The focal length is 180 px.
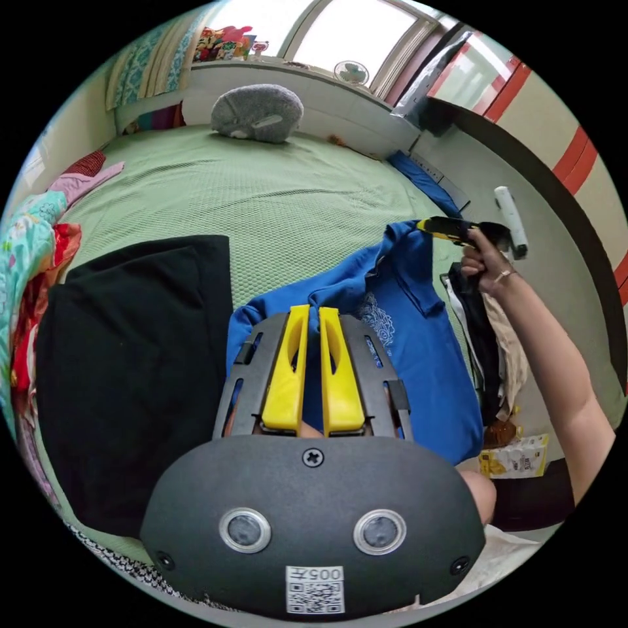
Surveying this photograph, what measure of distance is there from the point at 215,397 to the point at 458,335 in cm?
61.1

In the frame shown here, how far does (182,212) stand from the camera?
0.320 m

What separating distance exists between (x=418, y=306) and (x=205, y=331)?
456 mm

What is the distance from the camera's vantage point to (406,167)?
1.242 metres

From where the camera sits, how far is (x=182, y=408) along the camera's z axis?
155 mm

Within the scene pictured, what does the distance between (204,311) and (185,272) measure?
0.229 ft

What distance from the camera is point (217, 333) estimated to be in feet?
0.722

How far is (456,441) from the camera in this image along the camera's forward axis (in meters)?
0.294

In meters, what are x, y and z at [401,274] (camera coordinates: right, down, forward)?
(0.207, -0.111, 0.410)

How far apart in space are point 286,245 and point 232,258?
11.9 cm

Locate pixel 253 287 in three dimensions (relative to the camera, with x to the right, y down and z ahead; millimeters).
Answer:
(-109, -57, 306)

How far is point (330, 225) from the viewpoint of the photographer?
463 millimetres

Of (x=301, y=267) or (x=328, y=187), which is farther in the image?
(x=328, y=187)

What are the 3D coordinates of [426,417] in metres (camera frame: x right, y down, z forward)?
(0.230, 0.202, 0.311)

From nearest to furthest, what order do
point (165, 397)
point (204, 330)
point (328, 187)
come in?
point (165, 397) < point (204, 330) < point (328, 187)

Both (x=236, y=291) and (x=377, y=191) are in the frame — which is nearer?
(x=236, y=291)

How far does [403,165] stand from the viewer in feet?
4.125

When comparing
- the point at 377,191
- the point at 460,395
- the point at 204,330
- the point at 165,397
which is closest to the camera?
the point at 165,397

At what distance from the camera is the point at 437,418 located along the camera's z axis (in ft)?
1.028

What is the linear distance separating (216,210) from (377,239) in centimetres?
45.1

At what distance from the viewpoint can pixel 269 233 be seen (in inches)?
14.64

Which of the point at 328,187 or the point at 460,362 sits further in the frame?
the point at 328,187

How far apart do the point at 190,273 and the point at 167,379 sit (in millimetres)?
150
